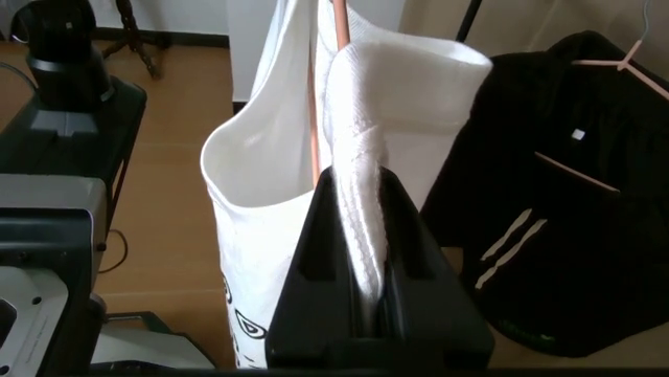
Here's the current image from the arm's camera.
(1) distance the spot at pixel (562, 54) and the spot at pixel (63, 358)
Give it in cm.
Solution: 61
(2) distance the spot at pixel (168, 37) and the spot at pixel (158, 209)
Give it in cm.
Solution: 127
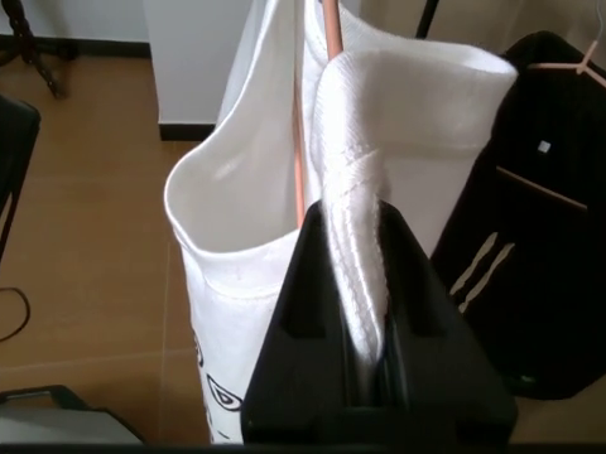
(3) distance the spot at pixel (48, 238) and the spot at pixel (128, 397)
Give it in cm.
Solution: 63
(4) distance the spot at pixel (525, 62) and the spot at pixel (100, 44)
Give it in cm.
Solution: 219
